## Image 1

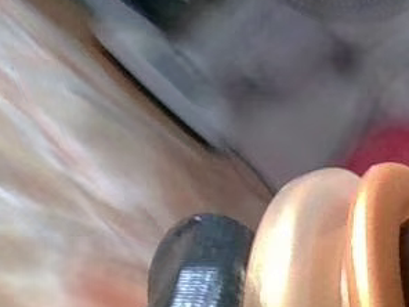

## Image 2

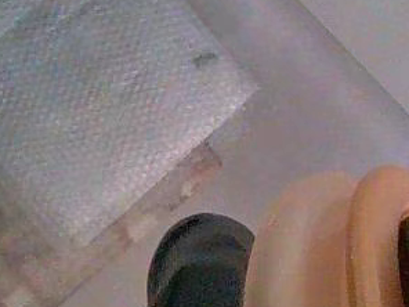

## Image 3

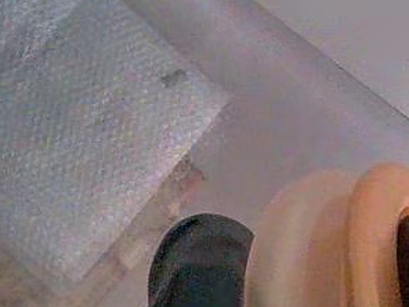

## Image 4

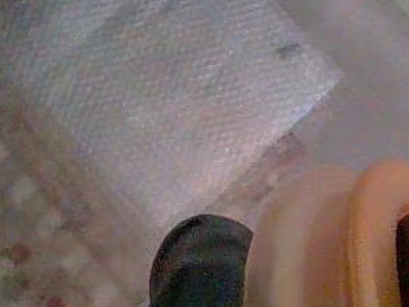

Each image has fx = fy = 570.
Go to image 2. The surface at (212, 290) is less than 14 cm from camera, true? yes
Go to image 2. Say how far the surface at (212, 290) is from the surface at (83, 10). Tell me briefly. That's roughly 60.5 cm.
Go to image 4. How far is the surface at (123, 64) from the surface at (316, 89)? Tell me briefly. Around 21.2 cm.
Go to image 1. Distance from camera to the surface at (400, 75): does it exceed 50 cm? yes
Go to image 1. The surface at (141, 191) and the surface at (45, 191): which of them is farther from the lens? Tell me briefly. the surface at (141, 191)
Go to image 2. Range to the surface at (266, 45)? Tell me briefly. The depth is 61.6 cm.
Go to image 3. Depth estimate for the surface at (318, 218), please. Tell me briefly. Roughly 8.3 cm from the viewpoint.
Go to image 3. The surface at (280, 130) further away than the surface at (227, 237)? yes
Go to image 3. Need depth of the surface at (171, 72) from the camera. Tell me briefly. Looks like 62.0 cm.
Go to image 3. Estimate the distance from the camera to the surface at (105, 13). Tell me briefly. 63.6 cm from the camera.
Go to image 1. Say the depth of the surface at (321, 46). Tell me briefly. Somewhere near 103.0 cm.
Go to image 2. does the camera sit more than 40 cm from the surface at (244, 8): yes
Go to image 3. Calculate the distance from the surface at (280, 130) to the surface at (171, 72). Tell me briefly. About 13.1 cm.
